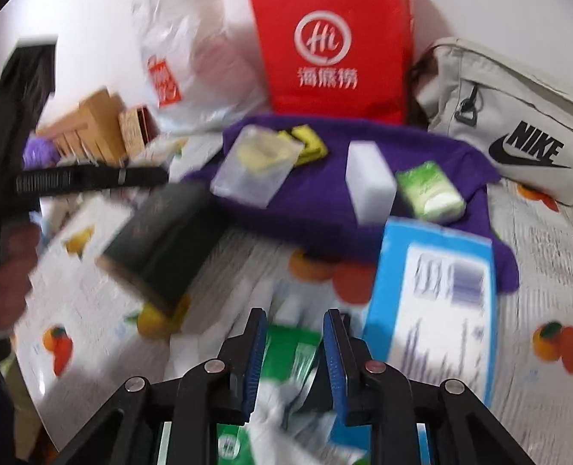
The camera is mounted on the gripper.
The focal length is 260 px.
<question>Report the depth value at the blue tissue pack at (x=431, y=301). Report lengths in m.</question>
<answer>That's 0.136 m.</answer>
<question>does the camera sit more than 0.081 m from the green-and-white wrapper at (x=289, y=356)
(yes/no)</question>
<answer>yes</answer>
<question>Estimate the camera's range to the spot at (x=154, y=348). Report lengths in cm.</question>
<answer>Depth: 20.2 cm.</answer>
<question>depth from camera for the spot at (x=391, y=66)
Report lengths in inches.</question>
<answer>I'd estimate 11.4 in.</answer>
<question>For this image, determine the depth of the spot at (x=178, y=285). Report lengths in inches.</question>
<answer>Its depth is about 8.9 in.</answer>
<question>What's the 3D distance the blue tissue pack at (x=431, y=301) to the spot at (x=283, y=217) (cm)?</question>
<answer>About 14.4 cm.</answer>
